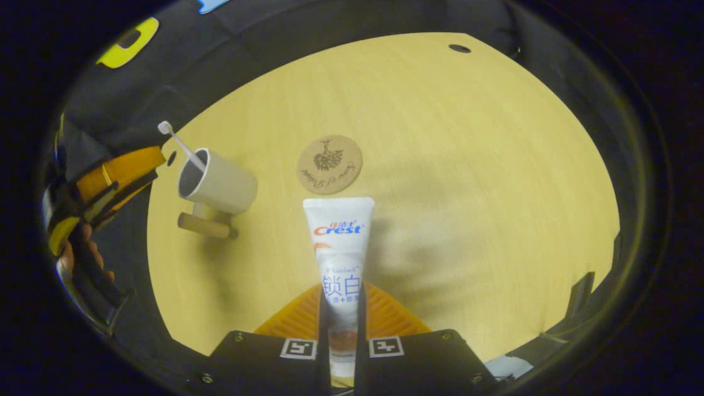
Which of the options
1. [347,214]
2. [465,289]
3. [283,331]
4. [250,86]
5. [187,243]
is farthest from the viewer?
[250,86]

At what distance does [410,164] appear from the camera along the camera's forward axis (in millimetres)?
237

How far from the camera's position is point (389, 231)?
0.715 ft

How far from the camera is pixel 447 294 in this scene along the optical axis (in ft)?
0.580

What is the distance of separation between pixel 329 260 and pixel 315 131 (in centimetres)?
24.2

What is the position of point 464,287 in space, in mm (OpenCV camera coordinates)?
(123, 108, 174)

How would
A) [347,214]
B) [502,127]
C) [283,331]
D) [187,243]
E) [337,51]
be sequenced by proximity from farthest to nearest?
[337,51], [187,243], [502,127], [347,214], [283,331]

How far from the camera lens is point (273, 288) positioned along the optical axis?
0.228m

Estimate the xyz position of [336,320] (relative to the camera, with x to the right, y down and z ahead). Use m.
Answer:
(-0.010, 0.096, 0.115)

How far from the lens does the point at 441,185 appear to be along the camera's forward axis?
218mm

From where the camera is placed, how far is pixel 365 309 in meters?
0.104

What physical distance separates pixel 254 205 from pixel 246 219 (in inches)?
1.09

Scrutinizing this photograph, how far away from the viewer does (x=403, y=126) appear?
25.7 cm

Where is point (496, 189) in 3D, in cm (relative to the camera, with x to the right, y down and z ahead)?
(17.3, -1.2, 19.7)

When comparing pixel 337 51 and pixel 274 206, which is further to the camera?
pixel 337 51

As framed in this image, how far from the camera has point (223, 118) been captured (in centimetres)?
39.9

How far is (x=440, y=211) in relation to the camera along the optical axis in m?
0.209

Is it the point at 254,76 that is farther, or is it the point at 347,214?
the point at 254,76

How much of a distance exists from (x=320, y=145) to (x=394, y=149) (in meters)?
0.105

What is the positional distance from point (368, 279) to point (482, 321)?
0.154m

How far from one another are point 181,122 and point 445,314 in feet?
2.991

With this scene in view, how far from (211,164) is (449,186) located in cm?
28.4
